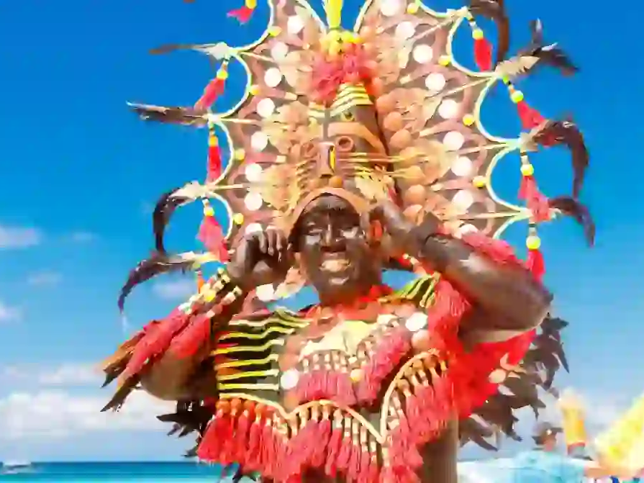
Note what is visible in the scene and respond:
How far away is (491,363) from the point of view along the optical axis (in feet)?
5.05

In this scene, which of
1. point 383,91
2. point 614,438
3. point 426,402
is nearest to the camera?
point 426,402

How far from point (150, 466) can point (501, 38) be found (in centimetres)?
1720

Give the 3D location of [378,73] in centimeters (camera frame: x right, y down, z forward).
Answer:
(10, -30, 168)

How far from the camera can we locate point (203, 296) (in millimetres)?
1499

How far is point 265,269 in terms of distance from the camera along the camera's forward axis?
1452 mm

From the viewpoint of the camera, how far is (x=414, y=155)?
1623 mm

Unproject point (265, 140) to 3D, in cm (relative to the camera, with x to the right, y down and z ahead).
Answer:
(-10, -18, 170)

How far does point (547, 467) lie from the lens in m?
2.80

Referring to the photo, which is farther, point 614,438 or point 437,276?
point 614,438

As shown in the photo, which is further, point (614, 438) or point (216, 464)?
point (614, 438)

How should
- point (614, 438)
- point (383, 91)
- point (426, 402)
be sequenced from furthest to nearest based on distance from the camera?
point (614, 438) > point (383, 91) > point (426, 402)

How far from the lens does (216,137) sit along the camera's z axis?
172 cm

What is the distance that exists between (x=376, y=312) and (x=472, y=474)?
1429 millimetres

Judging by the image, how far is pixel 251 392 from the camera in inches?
57.7

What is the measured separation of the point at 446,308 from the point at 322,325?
0.70 ft

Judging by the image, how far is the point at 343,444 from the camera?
4.48ft

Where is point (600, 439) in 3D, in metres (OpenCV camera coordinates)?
(0.92, 0.65, 3.07)

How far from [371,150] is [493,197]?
227 mm

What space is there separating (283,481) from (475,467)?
1.46m

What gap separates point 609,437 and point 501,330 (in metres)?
1.85

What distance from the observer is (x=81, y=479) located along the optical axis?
1447cm

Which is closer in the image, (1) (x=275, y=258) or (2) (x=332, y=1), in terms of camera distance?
(1) (x=275, y=258)
